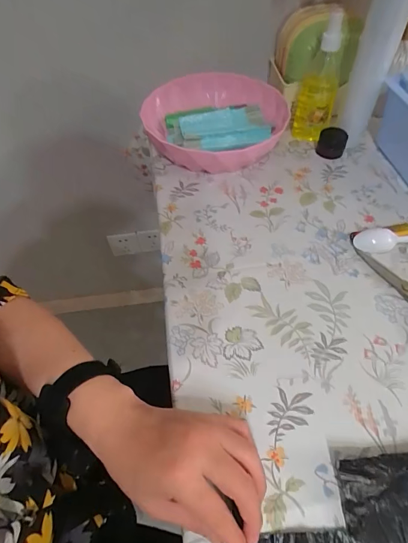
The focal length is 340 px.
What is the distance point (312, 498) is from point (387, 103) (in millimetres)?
552

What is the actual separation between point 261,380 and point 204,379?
0.189 feet

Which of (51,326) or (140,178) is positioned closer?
(51,326)

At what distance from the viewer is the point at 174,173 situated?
0.551 metres

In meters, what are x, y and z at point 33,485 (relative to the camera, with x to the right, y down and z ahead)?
(-0.151, 0.190, 0.301)

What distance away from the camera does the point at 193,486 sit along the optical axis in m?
0.236

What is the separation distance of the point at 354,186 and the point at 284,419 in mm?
369

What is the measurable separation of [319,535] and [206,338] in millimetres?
193

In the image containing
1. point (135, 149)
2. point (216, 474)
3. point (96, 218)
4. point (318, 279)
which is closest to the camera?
point (216, 474)

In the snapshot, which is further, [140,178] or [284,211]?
[140,178]

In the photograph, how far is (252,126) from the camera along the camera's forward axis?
1.808 ft

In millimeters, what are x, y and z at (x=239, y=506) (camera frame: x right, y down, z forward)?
(26, 172, 248)

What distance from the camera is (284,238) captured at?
0.458 metres

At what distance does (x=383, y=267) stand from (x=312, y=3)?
450 mm

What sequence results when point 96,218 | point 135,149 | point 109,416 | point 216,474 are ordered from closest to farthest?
point 216,474 < point 109,416 < point 135,149 < point 96,218

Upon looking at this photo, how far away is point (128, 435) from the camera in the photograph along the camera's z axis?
0.884ft

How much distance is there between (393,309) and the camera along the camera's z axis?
39.1 cm

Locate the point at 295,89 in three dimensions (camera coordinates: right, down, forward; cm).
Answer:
(15.6, -31.0, 57.6)

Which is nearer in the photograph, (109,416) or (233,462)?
(233,462)

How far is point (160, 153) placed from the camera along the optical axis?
1.841ft

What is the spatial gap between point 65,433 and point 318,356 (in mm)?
315

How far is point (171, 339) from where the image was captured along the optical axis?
0.375m

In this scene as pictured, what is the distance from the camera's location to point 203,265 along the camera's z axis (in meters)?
0.435
